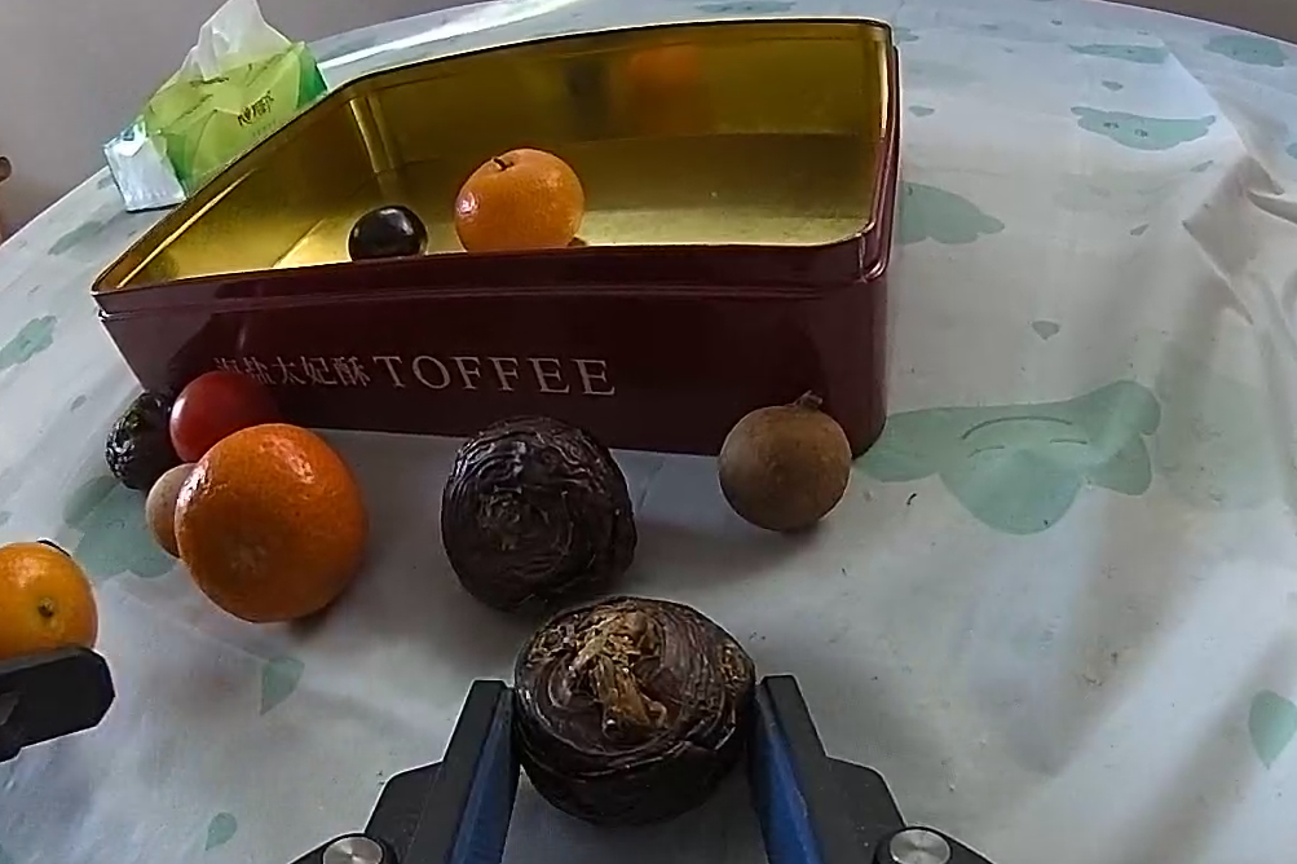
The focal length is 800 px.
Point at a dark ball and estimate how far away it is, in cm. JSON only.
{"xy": [388, 233], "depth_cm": 24.6}
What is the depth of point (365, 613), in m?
0.159
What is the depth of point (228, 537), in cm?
14.2
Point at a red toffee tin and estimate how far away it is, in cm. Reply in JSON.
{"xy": [508, 379], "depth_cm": 17.5}
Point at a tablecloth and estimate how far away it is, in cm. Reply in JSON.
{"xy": [1220, 657], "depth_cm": 10.9}
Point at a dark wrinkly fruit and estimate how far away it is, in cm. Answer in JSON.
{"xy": [634, 724], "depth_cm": 10.5}
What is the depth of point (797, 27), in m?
0.245
